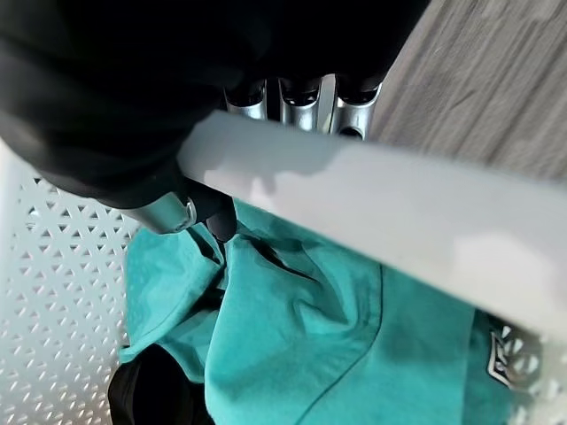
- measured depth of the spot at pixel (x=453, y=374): 0.135 m
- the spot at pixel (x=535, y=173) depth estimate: 0.517 m
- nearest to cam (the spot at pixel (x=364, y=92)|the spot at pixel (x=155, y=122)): The spot at pixel (x=155, y=122)
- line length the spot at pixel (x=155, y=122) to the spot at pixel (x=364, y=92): 0.073 m
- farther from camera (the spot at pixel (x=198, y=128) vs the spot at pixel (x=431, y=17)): The spot at pixel (x=431, y=17)
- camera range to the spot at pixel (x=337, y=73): 0.086 m
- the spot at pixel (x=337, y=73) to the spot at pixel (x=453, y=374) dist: 0.145 m
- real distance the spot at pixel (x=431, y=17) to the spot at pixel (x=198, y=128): 0.859 m
